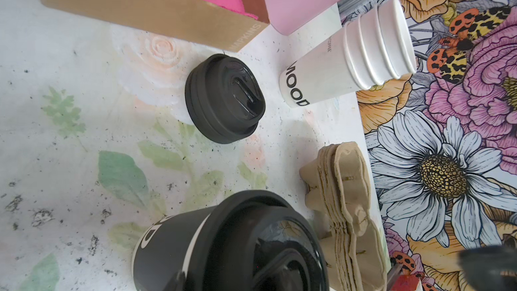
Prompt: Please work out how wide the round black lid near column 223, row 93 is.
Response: 3.4 inches

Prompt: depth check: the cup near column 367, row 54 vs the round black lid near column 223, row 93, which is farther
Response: the cup

